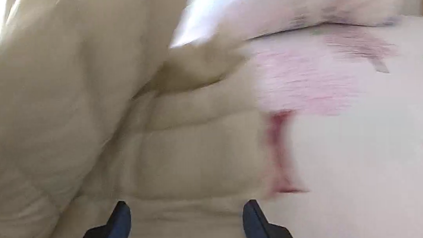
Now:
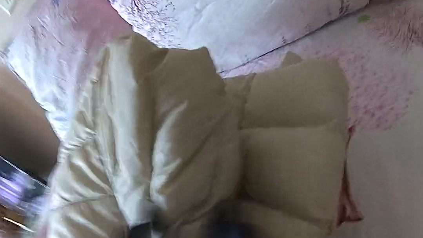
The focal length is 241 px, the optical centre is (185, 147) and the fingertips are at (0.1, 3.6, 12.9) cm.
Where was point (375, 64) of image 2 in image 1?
[324, 66]
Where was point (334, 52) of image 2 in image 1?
[284, 53]
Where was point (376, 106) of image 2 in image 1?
[322, 97]
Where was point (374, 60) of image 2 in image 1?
[324, 63]
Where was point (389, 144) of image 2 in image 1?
[332, 129]
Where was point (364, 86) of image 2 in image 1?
[312, 80]
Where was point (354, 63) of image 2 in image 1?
[302, 63]
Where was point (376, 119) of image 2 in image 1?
[321, 106]
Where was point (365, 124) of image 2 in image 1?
[309, 109]
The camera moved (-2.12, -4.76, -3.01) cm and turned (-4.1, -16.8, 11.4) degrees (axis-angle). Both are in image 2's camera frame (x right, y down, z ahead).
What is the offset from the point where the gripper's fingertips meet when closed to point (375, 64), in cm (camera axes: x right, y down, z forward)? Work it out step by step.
Same point in image 1: (324, 66)
Lens distortion: noticeable, but triangulation still works here
Without the rotation = (324, 66) rotated by (4.1, 16.8, -11.4) degrees = (420, -20)
Shift in y = -20 - 64 = -84 px
Pixels from centre = -20 - 147 = -167 px
Depth = (focal length * move down - pixels from centre * move ahead) / shift = (241 * (-4.76) - (-167) * (-3.01)) / (-84) = (-1147.16 - 502.67) / (-84) = -1649.83 / (-84) = 19.6 cm
Right of the camera ≈ 21.5 cm
Down from the camera ≈ -9.4 cm
From the fingertips = (right, down, depth) - fingertips = (21.5, -9.4, 19.6) - (0.1, 3.6, 12.9) = (21.4, -13.0, 6.7) cm
Between the fingers? no
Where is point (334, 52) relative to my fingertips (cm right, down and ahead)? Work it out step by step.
Same point in image 1: (284, 53)
Lens distortion: noticeable, but triangulation still works here
Without the rotation = (284, 53) rotated by (4.1, 16.8, -11.4) degrees = (357, -17)
Shift in y = -17 - 52 = -69 px
Pixels from centre = -17 - 147 = -164 px
Depth = (focal length * move down - pixels from centre * move ahead) / shift = (241 * (-4.76) - (-164) * (-3.01)) / (-69) = (-1147.16 - 493.64) / (-69) = -1640.8 / (-69) = 23.8 cm
Right of the camera ≈ 18.4 cm
Down from the camera ≈ -11.6 cm
From the fingertips = (right, down, depth) - fingertips = (18.4, -11.6, 23.8) - (0.1, 3.6, 12.9) = (18.3, -15.2, 10.9) cm
Between the fingers? no
